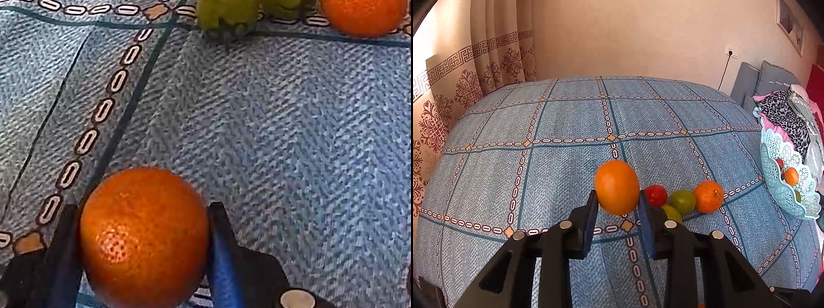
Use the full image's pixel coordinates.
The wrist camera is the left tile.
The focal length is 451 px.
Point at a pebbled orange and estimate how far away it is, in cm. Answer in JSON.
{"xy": [144, 238], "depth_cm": 10.0}
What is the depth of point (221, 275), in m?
0.093
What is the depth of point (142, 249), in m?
0.100
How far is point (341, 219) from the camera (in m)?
0.129
